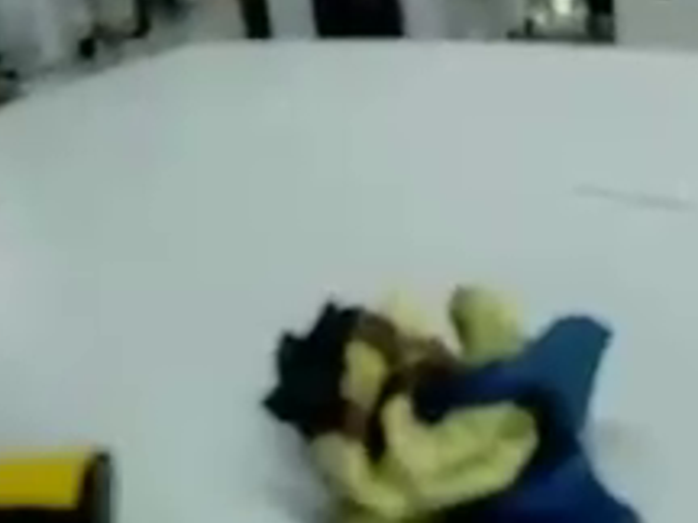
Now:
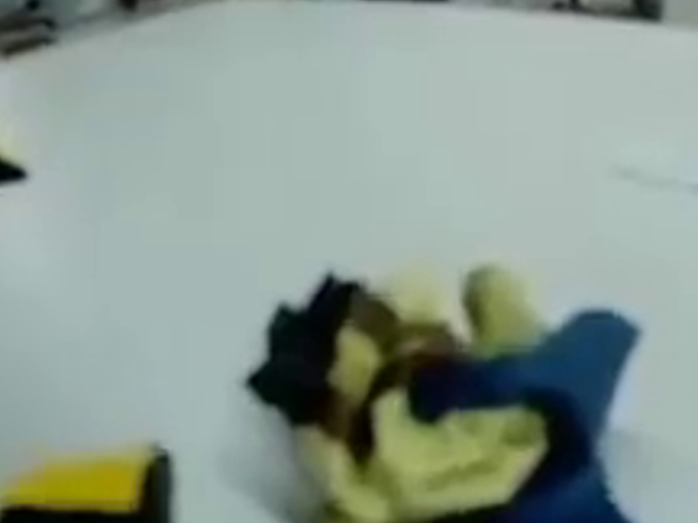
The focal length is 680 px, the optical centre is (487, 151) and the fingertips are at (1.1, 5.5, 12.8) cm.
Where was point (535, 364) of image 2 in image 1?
[522, 367]
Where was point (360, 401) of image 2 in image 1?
[370, 409]
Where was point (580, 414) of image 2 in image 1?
[564, 409]
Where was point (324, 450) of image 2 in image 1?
[343, 452]
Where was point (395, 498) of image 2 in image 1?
[410, 492]
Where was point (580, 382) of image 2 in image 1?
[562, 380]
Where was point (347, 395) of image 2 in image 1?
[358, 404]
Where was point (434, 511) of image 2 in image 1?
[444, 501]
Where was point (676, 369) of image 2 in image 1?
[652, 366]
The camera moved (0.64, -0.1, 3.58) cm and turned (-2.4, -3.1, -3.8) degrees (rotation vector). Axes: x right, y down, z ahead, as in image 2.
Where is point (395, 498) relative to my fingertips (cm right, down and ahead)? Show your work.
In image 1: (410, 492)
Lens distortion: large, but it mostly cancels out here
Corrected for the turn = (410, 492) rotated by (2.4, 3.1, 3.8) degrees = (427, 451)
Disparity in y = 451 − 498 = -47 px
Pixels from centre = 451 − 151 = 300 px
Depth = (focal length × move down − pixels from centre × move ahead) / disparity = (680 × (-0.1) − 300 × 3.58) / (-47) = (-68 − 1074) / (-47) = -1142 / (-47) = 24.3 cm
Right of the camera ≈ -3.6 cm
Down from the camera ≈ 13.8 cm
From the fingertips = (right, down, depth) − fingertips = (-3.6, 13.8, 24.3) − (1.1, 5.5, 12.8) = (-4.7, 8.3, 11.5) cm
Between the fingers? no
